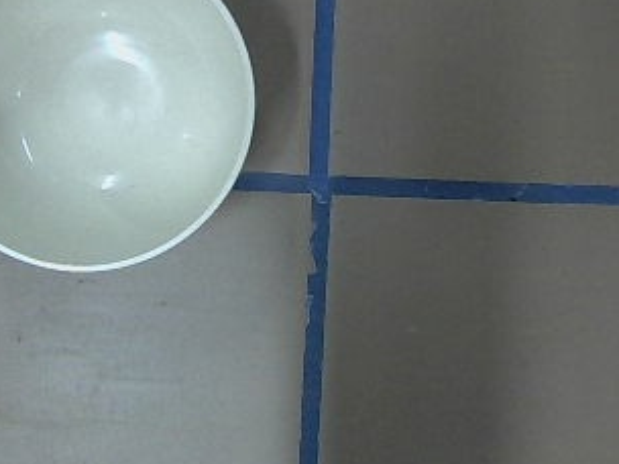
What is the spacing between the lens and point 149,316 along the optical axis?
0.50 metres

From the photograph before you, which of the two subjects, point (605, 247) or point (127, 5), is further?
point (605, 247)

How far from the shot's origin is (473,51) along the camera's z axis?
19.04 inches

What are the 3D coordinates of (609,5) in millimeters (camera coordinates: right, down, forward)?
(156, -118, 482)

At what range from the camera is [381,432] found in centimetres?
50.6

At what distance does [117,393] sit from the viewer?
502 mm

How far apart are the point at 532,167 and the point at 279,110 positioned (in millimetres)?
135

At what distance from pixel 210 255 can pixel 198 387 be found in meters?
0.07

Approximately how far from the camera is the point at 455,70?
0.48 metres

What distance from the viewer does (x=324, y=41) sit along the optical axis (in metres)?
0.48

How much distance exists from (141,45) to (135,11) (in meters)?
0.02

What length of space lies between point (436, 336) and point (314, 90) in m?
0.14

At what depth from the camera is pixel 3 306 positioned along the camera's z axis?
496mm

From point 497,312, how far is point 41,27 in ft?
0.91

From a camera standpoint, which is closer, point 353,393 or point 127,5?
point 127,5

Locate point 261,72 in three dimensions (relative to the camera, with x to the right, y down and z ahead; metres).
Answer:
(-0.025, -0.083, 0.486)

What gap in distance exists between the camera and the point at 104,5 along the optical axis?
46.4 centimetres

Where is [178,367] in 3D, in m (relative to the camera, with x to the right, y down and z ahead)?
(-0.068, 0.070, 0.501)

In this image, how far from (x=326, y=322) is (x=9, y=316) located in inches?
6.49

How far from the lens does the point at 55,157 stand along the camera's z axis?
489 millimetres
